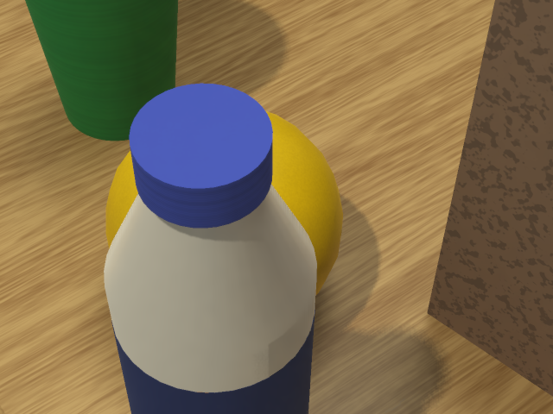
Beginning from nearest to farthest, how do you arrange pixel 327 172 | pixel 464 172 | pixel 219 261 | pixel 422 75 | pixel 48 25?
pixel 219 261
pixel 464 172
pixel 327 172
pixel 48 25
pixel 422 75

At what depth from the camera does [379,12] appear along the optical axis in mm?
481

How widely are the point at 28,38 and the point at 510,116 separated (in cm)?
25.7

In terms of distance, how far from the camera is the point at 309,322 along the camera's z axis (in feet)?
0.848

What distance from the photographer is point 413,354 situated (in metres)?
0.367

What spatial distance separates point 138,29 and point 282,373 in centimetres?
17.1

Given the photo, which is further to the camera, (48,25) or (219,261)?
(48,25)

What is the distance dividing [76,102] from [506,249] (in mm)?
184

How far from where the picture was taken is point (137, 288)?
0.237 m

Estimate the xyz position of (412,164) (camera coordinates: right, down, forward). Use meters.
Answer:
(0.055, -0.017, 0.422)

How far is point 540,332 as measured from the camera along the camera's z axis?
339mm

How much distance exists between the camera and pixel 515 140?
0.291 meters

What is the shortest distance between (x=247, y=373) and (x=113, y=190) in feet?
0.376

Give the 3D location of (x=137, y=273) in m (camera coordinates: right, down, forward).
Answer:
(-0.031, 0.015, 0.236)

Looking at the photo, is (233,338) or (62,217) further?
(62,217)

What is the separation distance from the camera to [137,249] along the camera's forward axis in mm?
234

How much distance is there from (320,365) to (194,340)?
13.4 cm

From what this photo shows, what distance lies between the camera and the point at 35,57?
0.460 metres

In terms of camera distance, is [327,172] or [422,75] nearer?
[327,172]

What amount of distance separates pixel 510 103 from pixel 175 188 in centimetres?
11.4

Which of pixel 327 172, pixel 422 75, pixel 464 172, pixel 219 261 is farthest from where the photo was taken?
pixel 422 75

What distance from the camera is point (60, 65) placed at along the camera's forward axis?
1.309ft

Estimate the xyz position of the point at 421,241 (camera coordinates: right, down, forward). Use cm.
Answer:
(5.5, 1.3, 39.8)
